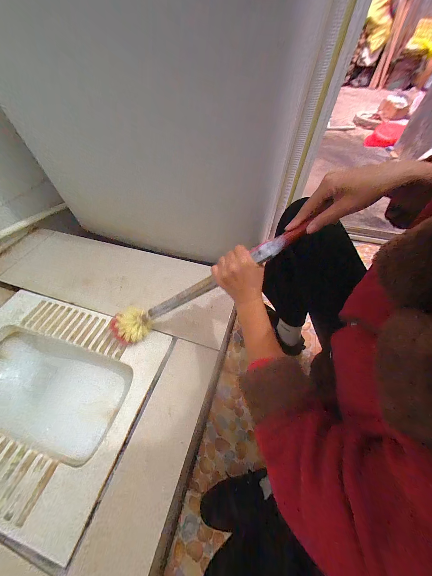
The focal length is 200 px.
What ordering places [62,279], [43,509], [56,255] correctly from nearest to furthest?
[43,509] → [62,279] → [56,255]

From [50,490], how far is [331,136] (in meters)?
2.985

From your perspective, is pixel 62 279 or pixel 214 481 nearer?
pixel 214 481

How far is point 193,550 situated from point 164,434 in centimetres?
29.1

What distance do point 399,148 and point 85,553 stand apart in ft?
8.008

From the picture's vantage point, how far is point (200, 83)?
1.111ft

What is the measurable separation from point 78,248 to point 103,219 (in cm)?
16.5

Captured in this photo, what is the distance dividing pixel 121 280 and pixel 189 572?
72.6 cm

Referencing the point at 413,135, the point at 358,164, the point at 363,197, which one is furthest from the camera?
the point at 358,164

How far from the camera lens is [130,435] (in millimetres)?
414

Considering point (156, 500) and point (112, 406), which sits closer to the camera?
point (156, 500)

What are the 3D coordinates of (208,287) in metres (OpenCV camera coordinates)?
(-0.015, -0.001, 0.419)

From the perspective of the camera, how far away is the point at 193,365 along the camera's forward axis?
0.500m

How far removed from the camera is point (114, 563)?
318 millimetres

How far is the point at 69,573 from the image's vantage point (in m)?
0.312

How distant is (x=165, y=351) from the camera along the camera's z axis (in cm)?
51.8

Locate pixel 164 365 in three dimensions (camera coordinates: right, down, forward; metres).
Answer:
(-0.128, 0.195, 0.499)

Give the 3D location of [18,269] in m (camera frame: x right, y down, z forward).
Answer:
(-0.696, -0.066, 0.703)

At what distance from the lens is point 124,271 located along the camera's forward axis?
681mm

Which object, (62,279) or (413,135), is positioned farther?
(413,135)

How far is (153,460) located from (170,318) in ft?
1.020

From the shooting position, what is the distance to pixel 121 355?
0.521m

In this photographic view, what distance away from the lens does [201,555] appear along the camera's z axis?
1.464ft
